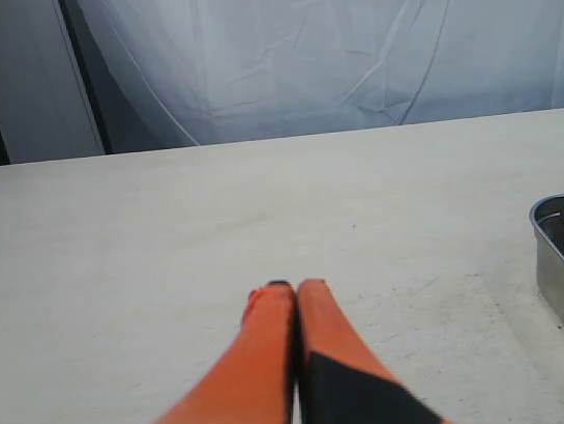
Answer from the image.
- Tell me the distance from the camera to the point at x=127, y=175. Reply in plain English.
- That's 63.5 centimetres.
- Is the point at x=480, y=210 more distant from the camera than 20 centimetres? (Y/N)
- Y.
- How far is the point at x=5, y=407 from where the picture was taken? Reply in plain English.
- That's 35.2 centimetres.
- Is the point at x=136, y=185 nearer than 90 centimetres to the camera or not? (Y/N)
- Y.
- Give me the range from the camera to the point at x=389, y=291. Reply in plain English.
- Estimated at 40.8 centimetres.
